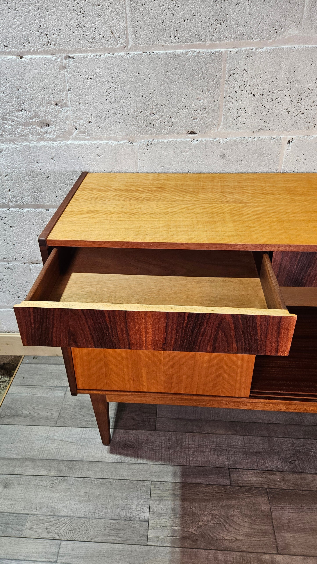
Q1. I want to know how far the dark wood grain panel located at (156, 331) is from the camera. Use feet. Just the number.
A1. 3.1

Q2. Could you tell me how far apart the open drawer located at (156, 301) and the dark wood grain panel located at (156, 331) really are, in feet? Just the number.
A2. 0.5

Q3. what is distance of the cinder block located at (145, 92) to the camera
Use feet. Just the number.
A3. 4.3

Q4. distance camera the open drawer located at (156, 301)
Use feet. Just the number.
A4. 3.6

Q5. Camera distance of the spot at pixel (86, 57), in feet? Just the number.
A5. 4.2

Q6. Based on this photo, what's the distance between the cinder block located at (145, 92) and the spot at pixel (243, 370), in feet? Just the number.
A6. 2.5

